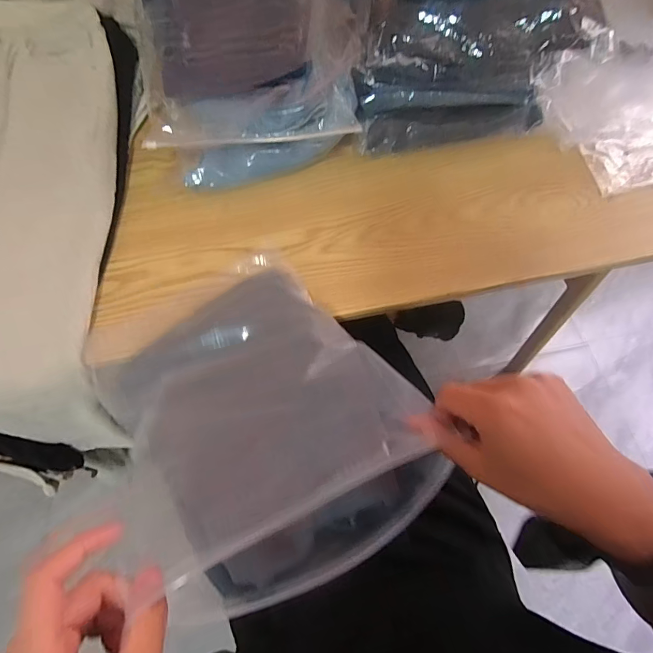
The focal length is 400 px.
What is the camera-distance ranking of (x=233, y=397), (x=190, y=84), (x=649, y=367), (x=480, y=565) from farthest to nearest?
1. (x=649, y=367)
2. (x=190, y=84)
3. (x=480, y=565)
4. (x=233, y=397)

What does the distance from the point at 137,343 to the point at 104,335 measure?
4.5 cm

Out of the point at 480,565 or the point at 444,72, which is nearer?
the point at 480,565

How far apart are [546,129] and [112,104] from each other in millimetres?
635

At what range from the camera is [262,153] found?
0.53 meters

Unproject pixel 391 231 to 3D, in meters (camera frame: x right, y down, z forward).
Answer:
(0.085, -0.125, 0.519)

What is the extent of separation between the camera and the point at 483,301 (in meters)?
1.22

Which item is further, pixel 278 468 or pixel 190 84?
pixel 190 84

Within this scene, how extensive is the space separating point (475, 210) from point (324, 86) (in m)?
0.25

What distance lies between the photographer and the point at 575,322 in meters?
1.26

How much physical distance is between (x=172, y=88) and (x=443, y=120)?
0.36 metres

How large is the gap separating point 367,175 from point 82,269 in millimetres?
387

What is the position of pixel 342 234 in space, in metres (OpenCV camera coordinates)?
(0.022, -0.122, 0.521)

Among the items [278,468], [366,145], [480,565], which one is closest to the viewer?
[278,468]

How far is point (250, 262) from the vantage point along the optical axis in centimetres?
51.1

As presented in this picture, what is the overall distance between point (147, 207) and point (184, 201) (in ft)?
0.18

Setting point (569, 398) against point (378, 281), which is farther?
point (378, 281)

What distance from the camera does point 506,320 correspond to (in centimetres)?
123.9

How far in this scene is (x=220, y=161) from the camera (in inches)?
21.27

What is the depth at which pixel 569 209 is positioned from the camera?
0.54 meters

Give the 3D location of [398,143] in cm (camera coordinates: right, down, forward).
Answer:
(10.2, -25.9, 56.0)

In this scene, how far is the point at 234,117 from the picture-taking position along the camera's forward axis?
50.0 centimetres

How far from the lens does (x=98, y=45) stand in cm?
60.1
